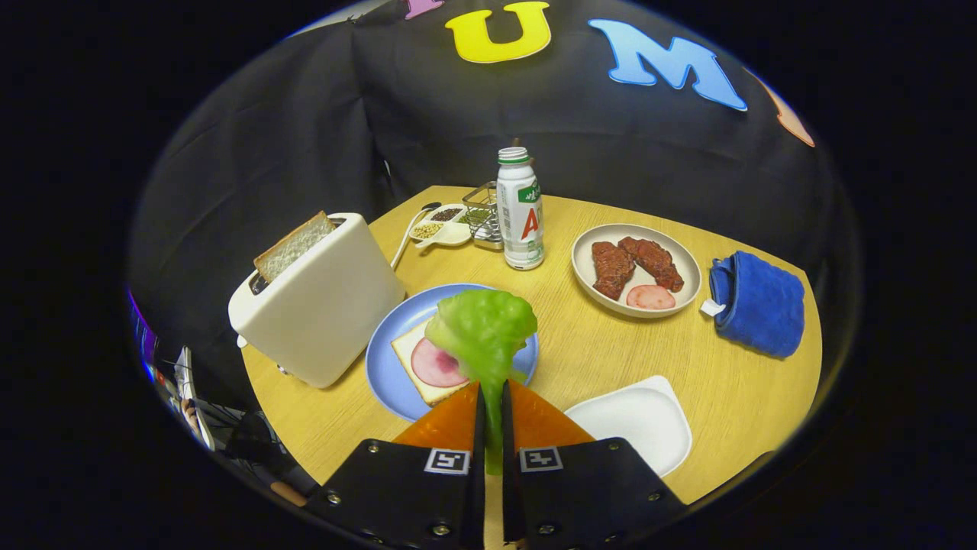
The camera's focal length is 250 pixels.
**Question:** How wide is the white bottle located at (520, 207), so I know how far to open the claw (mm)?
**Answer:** 58 mm.

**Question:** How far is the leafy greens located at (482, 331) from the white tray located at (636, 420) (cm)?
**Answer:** 18.7 cm.

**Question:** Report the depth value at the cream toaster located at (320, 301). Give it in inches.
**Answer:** 8.8 in.

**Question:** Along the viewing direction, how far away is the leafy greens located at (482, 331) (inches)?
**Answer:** 6.0 in.

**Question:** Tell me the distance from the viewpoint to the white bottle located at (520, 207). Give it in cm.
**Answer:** 30.5 cm.

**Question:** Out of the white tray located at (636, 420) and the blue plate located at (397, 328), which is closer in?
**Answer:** The white tray.

